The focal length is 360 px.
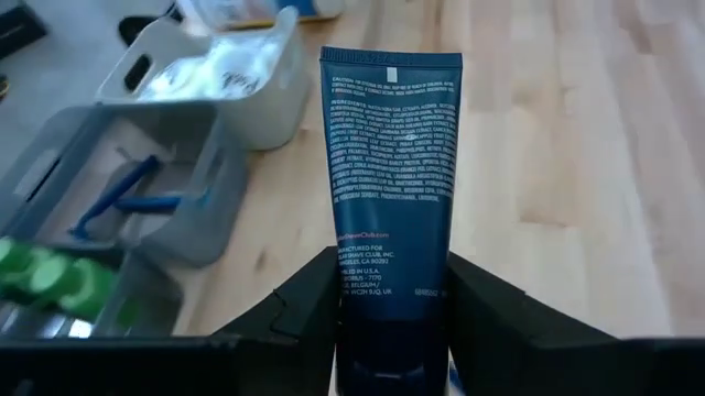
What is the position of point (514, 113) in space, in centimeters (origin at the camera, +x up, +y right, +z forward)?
(8.5, 15.4, 34.3)

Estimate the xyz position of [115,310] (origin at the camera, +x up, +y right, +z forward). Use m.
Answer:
(-0.074, -0.162, 0.238)

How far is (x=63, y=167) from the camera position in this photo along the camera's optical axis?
1.190ft

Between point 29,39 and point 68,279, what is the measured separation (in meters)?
3.40

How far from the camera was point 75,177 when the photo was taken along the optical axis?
0.39 meters

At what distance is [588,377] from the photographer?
0.05 m

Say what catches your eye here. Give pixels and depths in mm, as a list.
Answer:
- dark blue tube (391, 165): 91 mm

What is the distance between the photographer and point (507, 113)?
1.132 feet

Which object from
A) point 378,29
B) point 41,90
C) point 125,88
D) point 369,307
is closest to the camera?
point 369,307

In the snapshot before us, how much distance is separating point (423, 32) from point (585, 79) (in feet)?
0.62

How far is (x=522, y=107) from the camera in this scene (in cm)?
34.5

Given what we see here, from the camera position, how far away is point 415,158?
91 mm

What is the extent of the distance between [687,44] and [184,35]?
53.7 cm

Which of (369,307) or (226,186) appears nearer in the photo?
(369,307)

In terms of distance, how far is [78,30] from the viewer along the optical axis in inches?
97.98

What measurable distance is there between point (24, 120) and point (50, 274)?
8.387 feet

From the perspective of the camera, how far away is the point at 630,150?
29.8cm

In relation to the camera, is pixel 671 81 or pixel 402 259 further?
pixel 671 81
